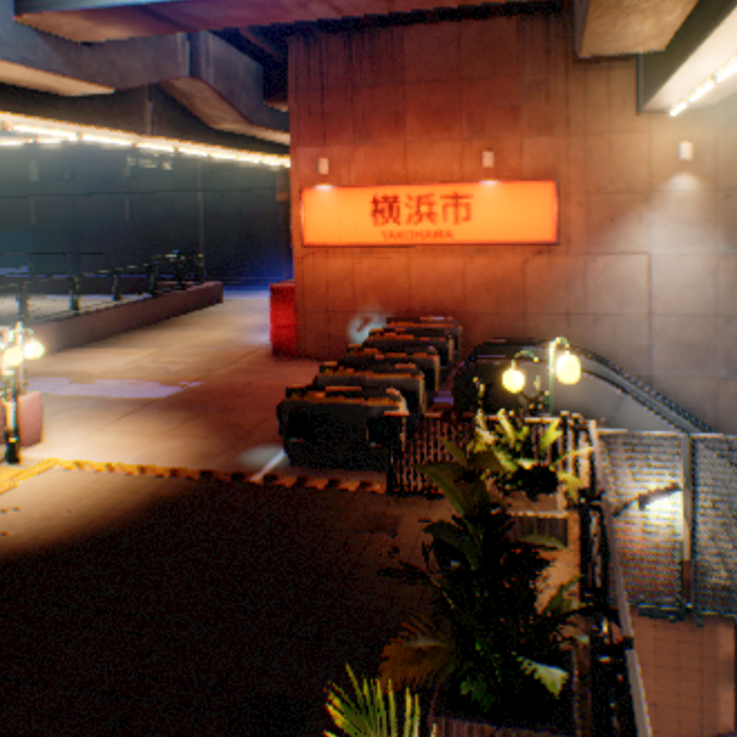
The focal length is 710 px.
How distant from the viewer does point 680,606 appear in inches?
400

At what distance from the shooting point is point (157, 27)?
41.6 feet

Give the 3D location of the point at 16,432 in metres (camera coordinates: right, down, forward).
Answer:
(-5.87, 0.96, 12.36)

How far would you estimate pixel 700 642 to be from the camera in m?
10.5

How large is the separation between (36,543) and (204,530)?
2.08 meters

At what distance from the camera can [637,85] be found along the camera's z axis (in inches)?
619

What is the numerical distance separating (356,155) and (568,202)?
5.64 meters

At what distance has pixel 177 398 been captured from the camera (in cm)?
1630

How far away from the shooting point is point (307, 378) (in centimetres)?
1778

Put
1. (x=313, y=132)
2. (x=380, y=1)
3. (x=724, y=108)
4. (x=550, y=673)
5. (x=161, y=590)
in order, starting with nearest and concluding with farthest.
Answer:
(x=550, y=673) < (x=161, y=590) < (x=380, y=1) < (x=724, y=108) < (x=313, y=132)

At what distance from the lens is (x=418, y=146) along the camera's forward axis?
17.9 meters

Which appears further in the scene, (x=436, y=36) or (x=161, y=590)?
(x=436, y=36)

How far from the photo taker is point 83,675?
7.03 metres

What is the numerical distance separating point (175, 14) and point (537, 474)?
9.70 metres

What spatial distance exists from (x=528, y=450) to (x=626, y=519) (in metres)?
1.97

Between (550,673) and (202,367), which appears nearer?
(550,673)

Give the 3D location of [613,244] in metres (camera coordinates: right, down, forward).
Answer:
(6.06, -3.14, 17.33)

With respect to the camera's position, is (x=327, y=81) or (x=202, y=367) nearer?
(x=327, y=81)

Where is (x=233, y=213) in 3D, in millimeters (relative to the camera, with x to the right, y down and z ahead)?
(-9198, -10810, 47751)

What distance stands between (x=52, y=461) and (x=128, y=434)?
5.24ft

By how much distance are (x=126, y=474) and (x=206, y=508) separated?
2109 millimetres

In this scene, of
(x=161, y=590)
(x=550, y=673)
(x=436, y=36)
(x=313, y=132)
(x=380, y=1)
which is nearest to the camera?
(x=550, y=673)

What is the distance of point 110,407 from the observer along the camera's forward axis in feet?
51.6
